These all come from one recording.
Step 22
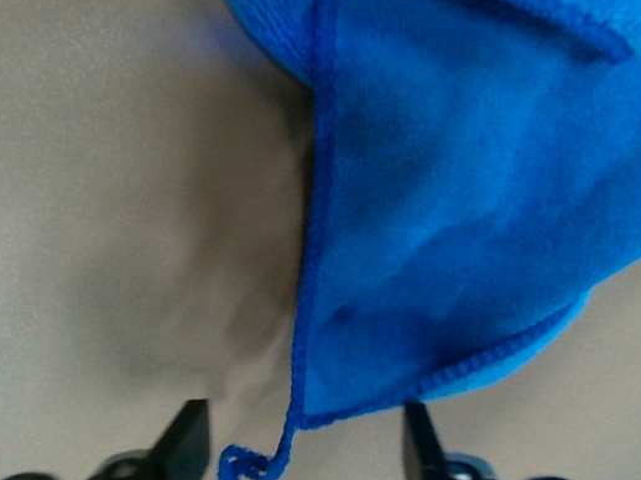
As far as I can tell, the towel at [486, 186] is 135 millimeters from the camera.
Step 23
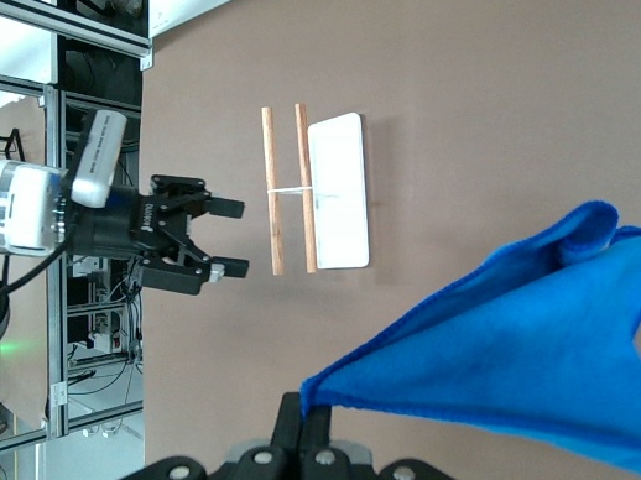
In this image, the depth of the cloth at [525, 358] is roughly 238 millimeters.
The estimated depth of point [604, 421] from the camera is 302 millimeters.
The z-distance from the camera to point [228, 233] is 991 millimeters.
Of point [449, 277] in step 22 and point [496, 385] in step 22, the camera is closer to point [449, 277] in step 22.
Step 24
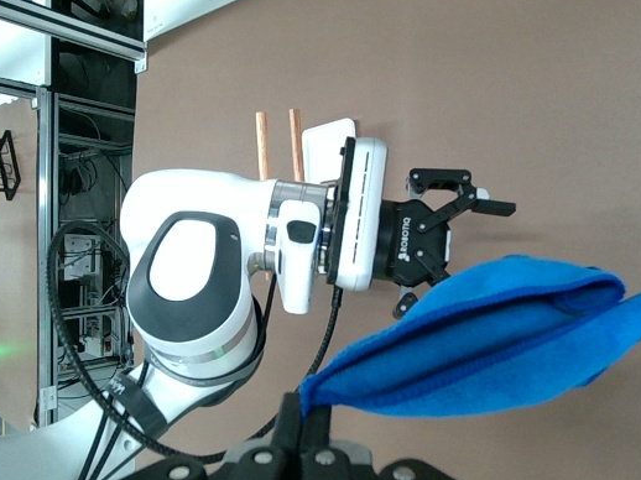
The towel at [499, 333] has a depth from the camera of 185 millimeters.
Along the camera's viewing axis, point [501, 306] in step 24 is 190 millimeters out.
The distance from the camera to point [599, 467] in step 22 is 228 millimeters.
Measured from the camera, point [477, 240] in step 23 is 628 millimeters away.
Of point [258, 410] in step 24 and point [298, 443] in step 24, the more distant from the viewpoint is point [258, 410] in step 24.
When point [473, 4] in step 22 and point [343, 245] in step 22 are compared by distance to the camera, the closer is point [473, 4] in step 22.
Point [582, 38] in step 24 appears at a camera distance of 541 millimeters.
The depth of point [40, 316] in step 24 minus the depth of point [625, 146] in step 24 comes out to 1302 millimeters.
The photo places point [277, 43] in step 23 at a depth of 890 millimeters.
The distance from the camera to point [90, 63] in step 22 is 117 millimeters.
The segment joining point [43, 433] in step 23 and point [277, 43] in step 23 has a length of 1796 millimeters.
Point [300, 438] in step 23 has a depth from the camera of 130 millimeters.
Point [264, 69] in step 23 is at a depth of 914 millimeters.
